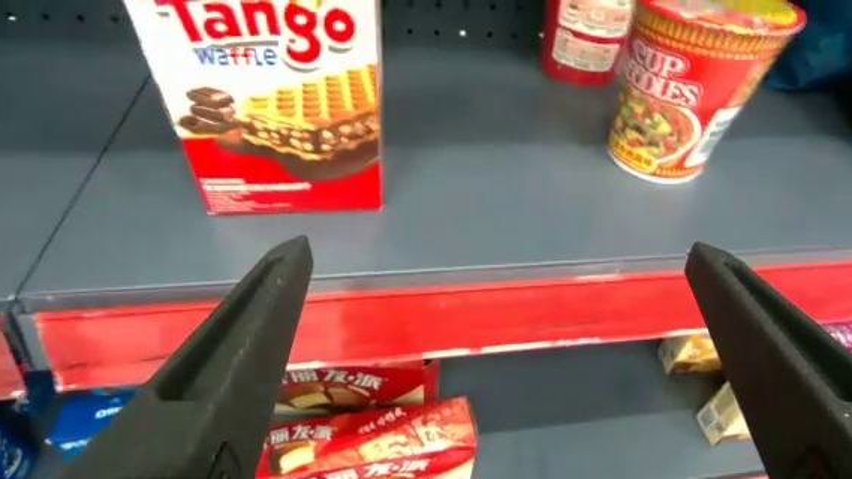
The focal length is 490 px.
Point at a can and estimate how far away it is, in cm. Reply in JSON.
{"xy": [704, 44], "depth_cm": 26.6}
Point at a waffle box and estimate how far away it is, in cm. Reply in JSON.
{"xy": [265, 65], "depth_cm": 23.3}
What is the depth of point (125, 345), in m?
0.240
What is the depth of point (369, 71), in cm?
24.2
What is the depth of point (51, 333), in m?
0.230
